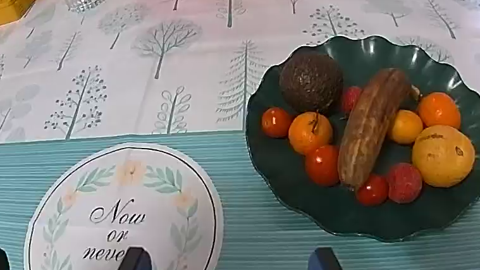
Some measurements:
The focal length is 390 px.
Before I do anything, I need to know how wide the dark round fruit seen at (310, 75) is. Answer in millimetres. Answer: 59 millimetres
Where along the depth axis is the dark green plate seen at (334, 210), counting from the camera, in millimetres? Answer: 303 millimetres
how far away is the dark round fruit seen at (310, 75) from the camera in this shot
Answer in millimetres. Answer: 340 millimetres
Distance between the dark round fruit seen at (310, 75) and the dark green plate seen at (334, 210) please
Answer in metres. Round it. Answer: 0.12 metres
